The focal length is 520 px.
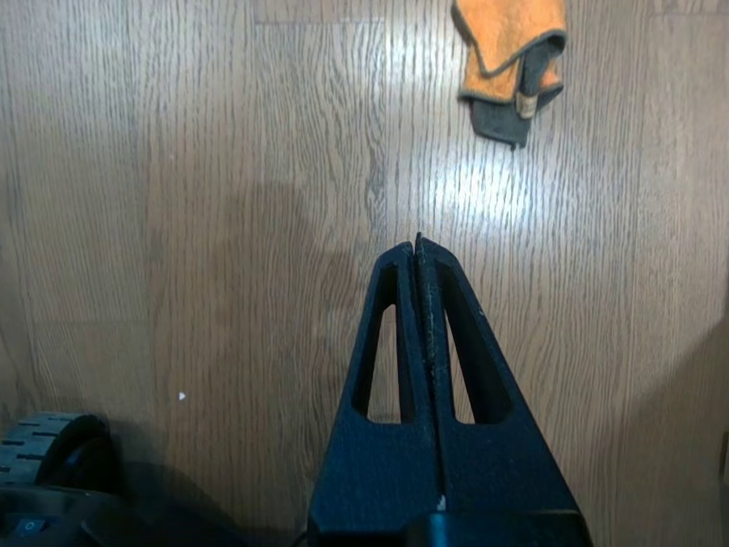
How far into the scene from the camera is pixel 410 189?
52.9 cm

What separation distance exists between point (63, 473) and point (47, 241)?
9.46 inches

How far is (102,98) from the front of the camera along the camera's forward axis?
53.0 centimetres

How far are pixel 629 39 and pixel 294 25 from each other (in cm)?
33.4

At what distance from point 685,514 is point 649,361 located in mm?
184

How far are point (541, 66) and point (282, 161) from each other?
26.2 cm

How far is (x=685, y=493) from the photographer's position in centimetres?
55.9

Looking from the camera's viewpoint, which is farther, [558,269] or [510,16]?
[558,269]

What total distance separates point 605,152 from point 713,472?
371 mm

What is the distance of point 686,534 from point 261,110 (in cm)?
65.5

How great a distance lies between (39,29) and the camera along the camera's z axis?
20.64 inches

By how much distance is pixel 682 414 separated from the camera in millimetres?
549

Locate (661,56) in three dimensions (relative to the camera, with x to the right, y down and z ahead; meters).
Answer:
(0.296, -0.216, 0.509)

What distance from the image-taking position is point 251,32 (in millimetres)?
517

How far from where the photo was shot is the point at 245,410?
22.14 inches

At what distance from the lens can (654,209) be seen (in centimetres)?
52.5

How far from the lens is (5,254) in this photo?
21.82 inches

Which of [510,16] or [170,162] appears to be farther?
[170,162]

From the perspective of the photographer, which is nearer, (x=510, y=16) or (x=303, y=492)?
(x=510, y=16)

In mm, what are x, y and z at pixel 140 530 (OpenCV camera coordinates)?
(-169, 194, 388)

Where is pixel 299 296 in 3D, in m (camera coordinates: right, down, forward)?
(-0.068, 0.023, 0.546)
